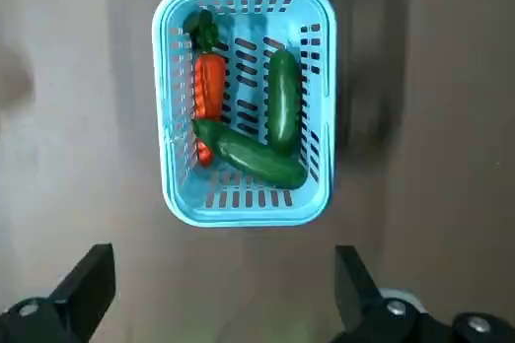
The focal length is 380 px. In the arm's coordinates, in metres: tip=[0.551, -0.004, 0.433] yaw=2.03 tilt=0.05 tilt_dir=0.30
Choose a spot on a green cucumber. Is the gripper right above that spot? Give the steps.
Green cucumber: pixel (241, 151)
Where the gripper would land: (245, 104)
Gap right in the image: about -0.006 m
Gap up in the image: about -0.053 m
Image right, in the arm's axes = (cos(yaw), sin(yaw)) = (cos(2.03), sin(2.03)) = (-0.443, 0.896)
Image up, in the arm's axes = (-sin(yaw), cos(yaw)) = (-0.896, -0.443)
Move = gap right * image right + gap up * image up = -0.006 * (-0.443, 0.896) + (-0.053) * (-0.896, -0.443) = (0.050, 0.018) m
Target = tip + move = (0.551, -0.004) + (0.050, 0.018) = (0.601, 0.014) m
Length of the move = sqrt(0.050^2 + 0.018^2) = 0.053 m
Lined up (within 0.02 m)? 0.053 >= 0.02, so no
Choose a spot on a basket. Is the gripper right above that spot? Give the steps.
Basket: pixel (262, 18)
Where the gripper would land: (245, 104)
Gap right in the image: about 0.025 m
Gap up in the image: about 0.126 m
Image right, in the arm's axes = (cos(yaw), sin(yaw)) = (cos(2.03), sin(2.03)) = (-0.443, 0.896)
Image up, in the arm's axes = (-sin(yaw), cos(yaw)) = (-0.896, -0.443)
Move = gap right * image right + gap up * image up = 0.025 * (-0.443, 0.896) + 0.126 * (-0.896, -0.443) = (-0.124, -0.033) m
Target = tip + move = (0.551, -0.004) + (-0.124, -0.033) = (0.427, -0.037) m
Length of the move = sqrt((-0.124)^2 + (-0.033)^2) = 0.128 m
Lined up (within 0.02 m)? 0.128 >= 0.02, so no
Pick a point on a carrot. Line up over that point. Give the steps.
Carrot: pixel (210, 64)
Where the gripper would land: (245, 104)
Gap right in the image: about -0.048 m
Gap up in the image: about 0.062 m
Image right, in the arm's axes = (cos(yaw), sin(yaw)) = (cos(2.03), sin(2.03)) = (-0.443, 0.896)
Image up, in the arm's axes = (-sin(yaw), cos(yaw)) = (-0.896, -0.443)
Move = gap right * image right + gap up * image up = -0.048 * (-0.443, 0.896) + 0.062 * (-0.896, -0.443) = (-0.034, -0.070) m
Target = tip + move = (0.551, -0.004) + (-0.034, -0.070) = (0.517, -0.074) m
Length of the move = sqrt((-0.034)^2 + (-0.070)^2) = 0.078 m
Already lined up (within 0.02 m)? 0.078 >= 0.02, so no
